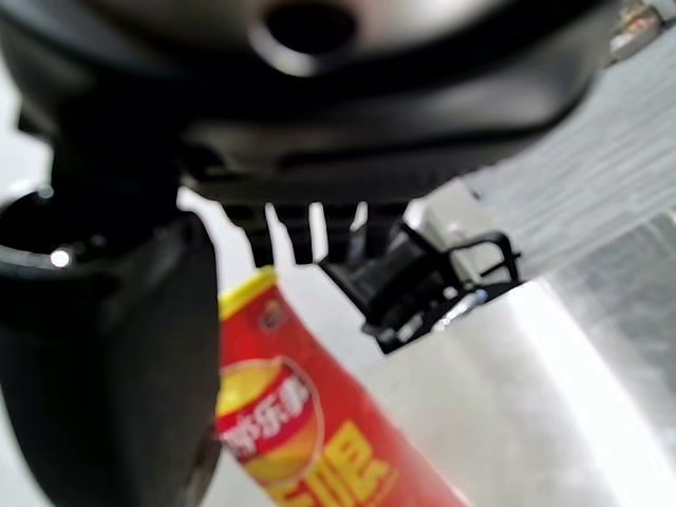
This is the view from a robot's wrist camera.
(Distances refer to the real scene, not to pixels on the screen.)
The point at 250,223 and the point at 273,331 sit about 0.04 m from each other.
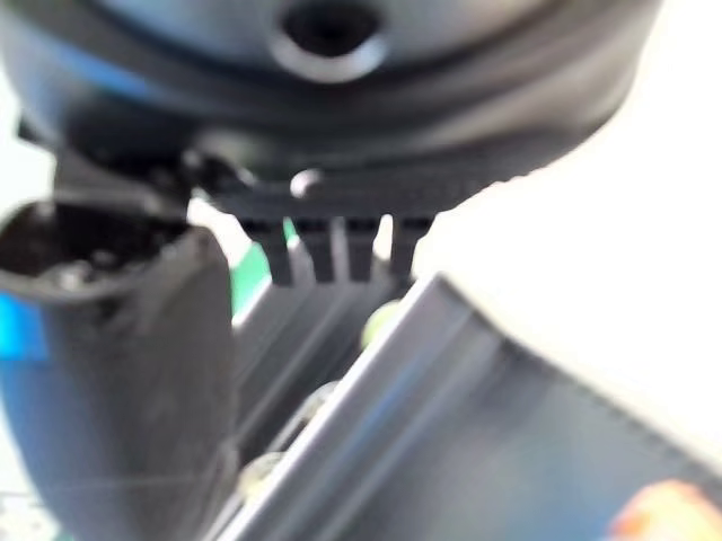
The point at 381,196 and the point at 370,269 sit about 0.05 m from each other.
